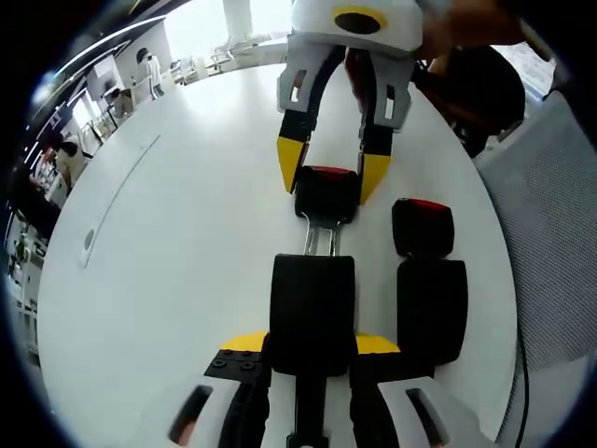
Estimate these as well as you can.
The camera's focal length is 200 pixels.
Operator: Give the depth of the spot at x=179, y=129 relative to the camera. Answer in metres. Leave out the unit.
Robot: 0.26
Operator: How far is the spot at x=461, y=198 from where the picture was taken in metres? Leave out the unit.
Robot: 0.18
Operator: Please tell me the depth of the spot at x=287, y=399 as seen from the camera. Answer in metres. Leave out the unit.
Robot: 0.10
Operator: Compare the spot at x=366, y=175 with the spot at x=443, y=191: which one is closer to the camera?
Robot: spot at x=366, y=175
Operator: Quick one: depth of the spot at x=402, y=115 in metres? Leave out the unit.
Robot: 0.12
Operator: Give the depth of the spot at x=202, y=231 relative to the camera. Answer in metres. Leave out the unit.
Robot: 0.16
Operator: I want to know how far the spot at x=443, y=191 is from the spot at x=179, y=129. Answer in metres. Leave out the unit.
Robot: 0.41
